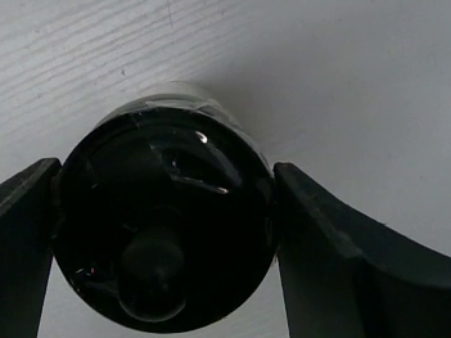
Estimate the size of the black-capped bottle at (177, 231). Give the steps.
Physical size ≈ 5.8 cm
Edges: (85, 138), (245, 299)
Apparent size = sqrt((245 - 85)^2 + (299 - 138)^2) = 227 px
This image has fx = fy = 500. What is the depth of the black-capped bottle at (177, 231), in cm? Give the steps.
Distance = focal length * physical size / apparent size = 500 * 5.8 / 227 = 12.8 cm
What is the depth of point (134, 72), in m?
0.23
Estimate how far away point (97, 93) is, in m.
0.23
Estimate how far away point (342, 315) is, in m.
0.08
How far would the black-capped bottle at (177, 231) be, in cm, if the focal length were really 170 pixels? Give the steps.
Distance = focal length * physical size / apparent size = 170 * 5.8 / 227 = 4.3 cm
